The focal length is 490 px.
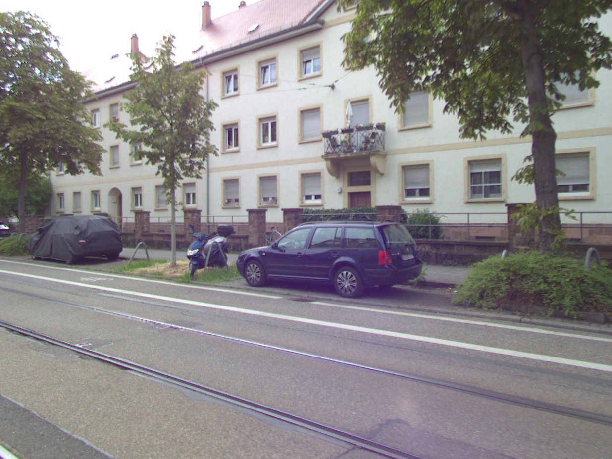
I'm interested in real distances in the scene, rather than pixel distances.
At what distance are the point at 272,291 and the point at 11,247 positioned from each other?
15125mm

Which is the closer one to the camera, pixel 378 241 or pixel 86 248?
pixel 378 241

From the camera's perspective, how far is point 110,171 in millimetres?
34214

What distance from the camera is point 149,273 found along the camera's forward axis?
558 inches

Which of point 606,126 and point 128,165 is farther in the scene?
point 128,165

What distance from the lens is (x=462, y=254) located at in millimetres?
13381

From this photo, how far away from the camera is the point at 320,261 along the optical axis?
10.2 meters

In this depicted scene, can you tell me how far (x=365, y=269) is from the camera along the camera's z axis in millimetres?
9600

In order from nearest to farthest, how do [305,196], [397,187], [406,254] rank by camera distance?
[406,254] < [397,187] < [305,196]

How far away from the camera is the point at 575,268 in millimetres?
8160

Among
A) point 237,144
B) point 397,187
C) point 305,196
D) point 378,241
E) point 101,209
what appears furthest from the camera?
point 101,209

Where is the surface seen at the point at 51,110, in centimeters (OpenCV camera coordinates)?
(-1057, -483, 1961)

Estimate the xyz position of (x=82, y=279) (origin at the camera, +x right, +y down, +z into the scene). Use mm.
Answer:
(-6057, 1325, 13016)

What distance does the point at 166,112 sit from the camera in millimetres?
14176

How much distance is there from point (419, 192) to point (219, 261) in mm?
10198

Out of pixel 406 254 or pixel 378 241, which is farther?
pixel 378 241

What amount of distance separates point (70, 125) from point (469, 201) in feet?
57.9

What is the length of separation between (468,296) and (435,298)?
49.0 inches

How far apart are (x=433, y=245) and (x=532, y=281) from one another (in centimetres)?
547

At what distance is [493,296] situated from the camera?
8.52m

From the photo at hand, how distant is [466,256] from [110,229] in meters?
11.9

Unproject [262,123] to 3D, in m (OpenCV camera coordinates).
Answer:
(-2.32, -5.42, 25.67)

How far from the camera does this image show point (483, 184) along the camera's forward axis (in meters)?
19.1
